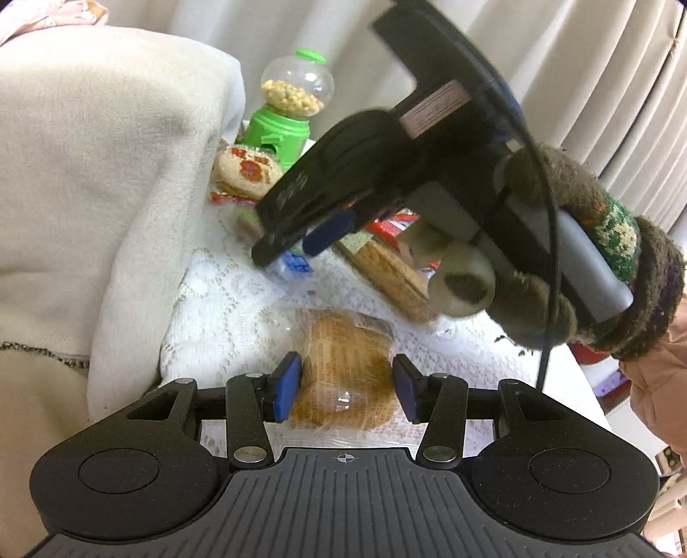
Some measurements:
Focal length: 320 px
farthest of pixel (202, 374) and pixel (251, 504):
pixel (202, 374)
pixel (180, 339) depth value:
16.3 centimetres
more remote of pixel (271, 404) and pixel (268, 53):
pixel (268, 53)
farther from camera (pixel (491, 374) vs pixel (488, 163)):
pixel (491, 374)
